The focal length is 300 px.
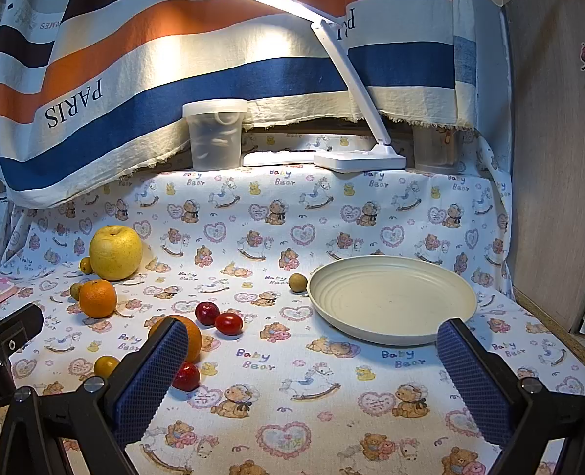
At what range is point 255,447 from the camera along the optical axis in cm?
16.1

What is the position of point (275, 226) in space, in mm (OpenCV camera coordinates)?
(-25, -16, 438)

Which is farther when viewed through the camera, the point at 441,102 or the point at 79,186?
the point at 79,186

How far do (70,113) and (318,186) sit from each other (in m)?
0.44

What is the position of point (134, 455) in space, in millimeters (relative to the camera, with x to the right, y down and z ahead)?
(-109, 145, 141)

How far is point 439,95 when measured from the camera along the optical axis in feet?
1.08

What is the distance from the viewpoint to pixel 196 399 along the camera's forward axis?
20.0 cm

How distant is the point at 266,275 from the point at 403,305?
0.647 ft

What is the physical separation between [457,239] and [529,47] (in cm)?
32.8

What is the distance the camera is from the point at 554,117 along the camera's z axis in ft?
0.84

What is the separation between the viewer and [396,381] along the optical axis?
0.22 metres

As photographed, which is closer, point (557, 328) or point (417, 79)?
point (557, 328)

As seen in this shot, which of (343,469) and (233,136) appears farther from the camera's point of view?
(233,136)

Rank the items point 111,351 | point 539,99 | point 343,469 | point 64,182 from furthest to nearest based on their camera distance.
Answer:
point 64,182 → point 539,99 → point 111,351 → point 343,469

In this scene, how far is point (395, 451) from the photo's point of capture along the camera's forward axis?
0.15m

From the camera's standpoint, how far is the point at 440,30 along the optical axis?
29.2cm

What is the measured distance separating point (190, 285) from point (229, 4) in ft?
1.50

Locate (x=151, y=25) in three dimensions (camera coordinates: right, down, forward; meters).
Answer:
(-0.220, -0.318, 0.334)

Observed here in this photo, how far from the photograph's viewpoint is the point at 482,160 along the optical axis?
0.41 meters

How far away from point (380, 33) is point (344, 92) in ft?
0.48

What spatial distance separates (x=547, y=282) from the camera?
291mm

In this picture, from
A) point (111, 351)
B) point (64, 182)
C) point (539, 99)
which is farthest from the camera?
point (64, 182)

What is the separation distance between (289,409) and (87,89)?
1.727ft
